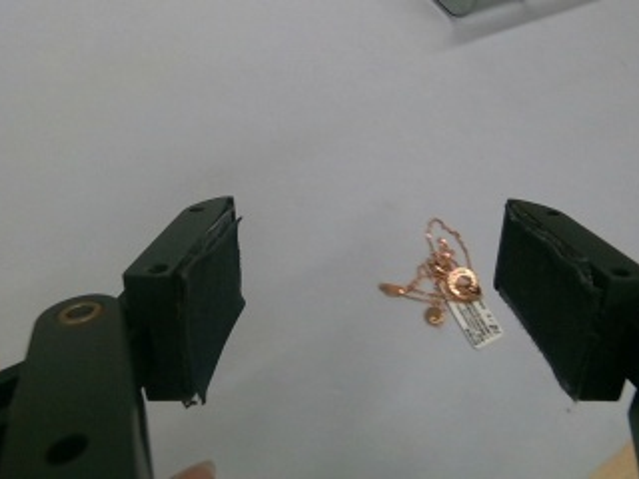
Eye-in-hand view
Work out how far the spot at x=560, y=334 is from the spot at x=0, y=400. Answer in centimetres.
10 cm
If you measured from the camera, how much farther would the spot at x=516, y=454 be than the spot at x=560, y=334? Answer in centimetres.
7 cm
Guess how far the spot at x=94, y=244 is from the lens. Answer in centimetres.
17 cm
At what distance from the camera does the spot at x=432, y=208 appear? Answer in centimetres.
20 cm
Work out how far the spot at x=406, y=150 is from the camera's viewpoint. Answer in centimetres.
21 cm
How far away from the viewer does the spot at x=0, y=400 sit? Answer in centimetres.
7 cm
